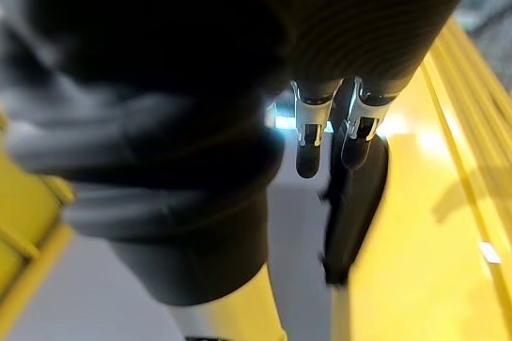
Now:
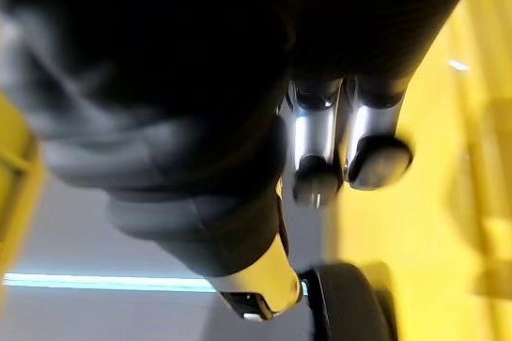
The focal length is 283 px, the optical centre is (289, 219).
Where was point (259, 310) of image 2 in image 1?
on the gripper
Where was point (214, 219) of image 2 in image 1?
on the gripper
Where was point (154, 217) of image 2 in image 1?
on the gripper
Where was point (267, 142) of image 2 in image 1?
on the gripper
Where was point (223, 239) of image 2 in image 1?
on the gripper
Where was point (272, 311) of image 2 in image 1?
on the gripper
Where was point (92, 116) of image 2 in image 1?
on the gripper
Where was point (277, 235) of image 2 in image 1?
on the gripper
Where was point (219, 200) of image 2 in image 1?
on the gripper
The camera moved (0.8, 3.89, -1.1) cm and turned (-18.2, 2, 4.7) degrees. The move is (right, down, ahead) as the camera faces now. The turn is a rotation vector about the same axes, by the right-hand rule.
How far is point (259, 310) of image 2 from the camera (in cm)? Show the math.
In image 1: it moves with the camera, so can't triangulate
Depth by eye ~ 12.1 cm
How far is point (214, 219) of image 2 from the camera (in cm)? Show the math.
In image 1: it moves with the camera, so can't triangulate
Depth by eye ~ 6.9 cm
